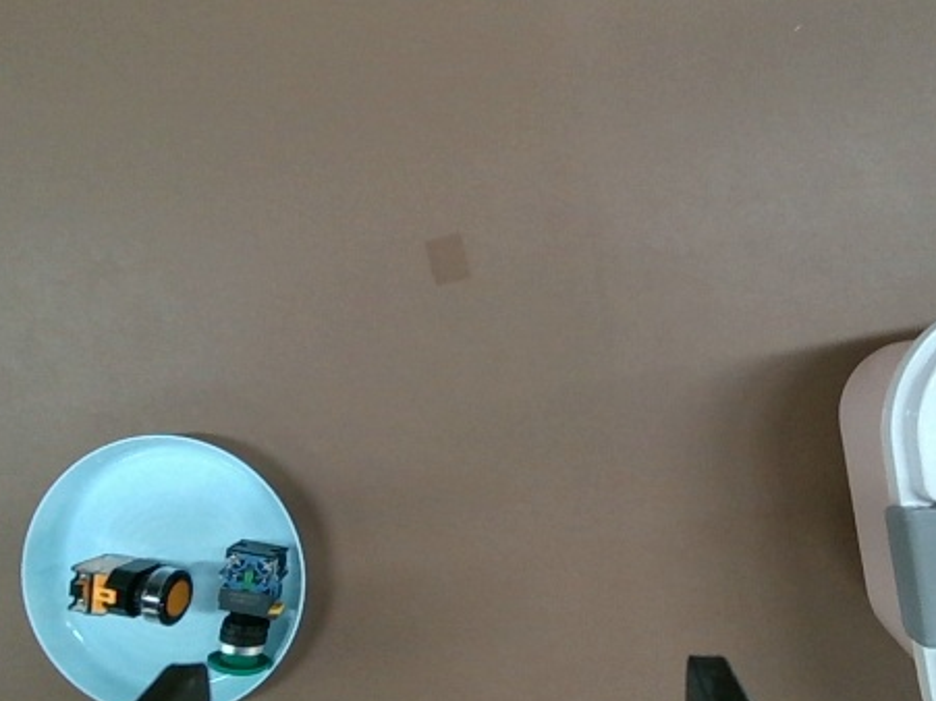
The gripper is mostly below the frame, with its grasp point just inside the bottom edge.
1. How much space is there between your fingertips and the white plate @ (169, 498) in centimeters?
41.9 cm.
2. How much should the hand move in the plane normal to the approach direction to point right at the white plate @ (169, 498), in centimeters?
Left by 21.1 cm, down by 5.3 cm.
